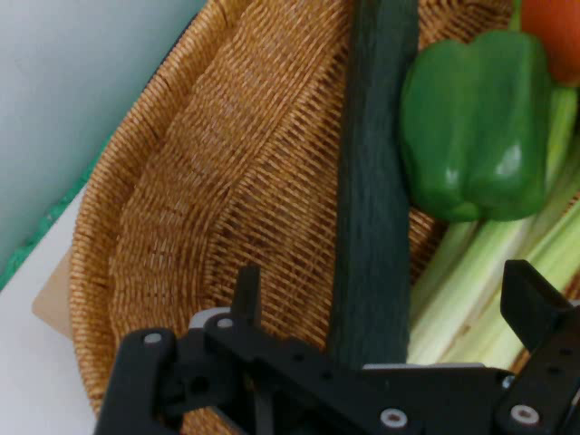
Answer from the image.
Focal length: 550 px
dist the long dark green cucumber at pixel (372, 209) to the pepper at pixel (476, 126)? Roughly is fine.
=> 58 millimetres
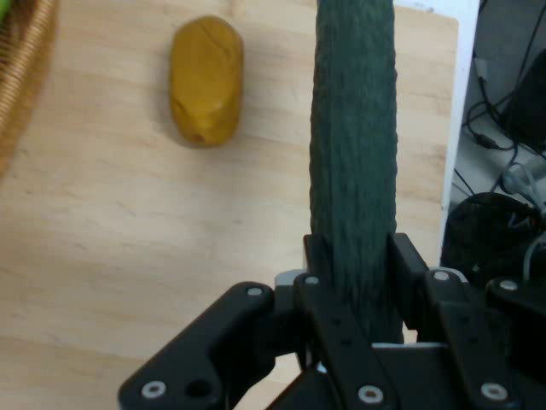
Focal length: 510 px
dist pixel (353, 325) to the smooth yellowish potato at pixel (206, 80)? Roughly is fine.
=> 253 millimetres
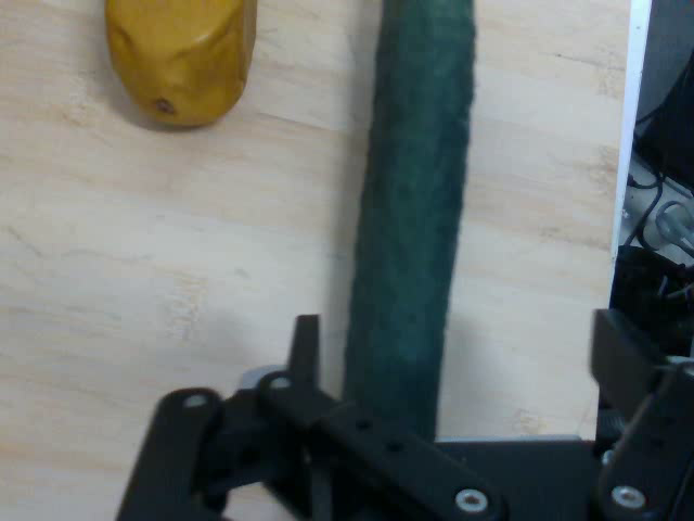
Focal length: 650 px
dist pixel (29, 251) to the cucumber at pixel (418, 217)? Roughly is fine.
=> 140 millimetres
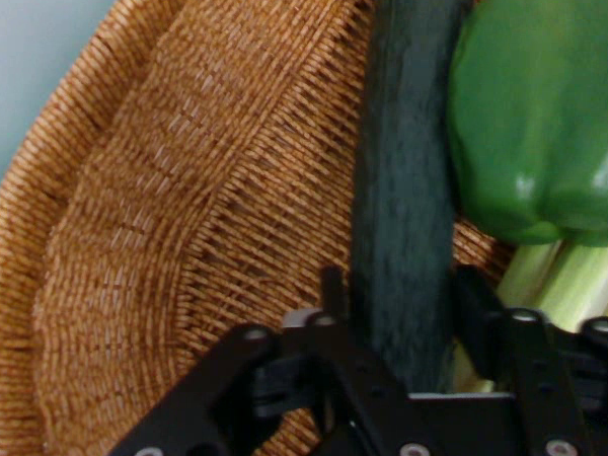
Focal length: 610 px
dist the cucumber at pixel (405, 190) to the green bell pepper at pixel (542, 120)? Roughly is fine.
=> 45 millimetres
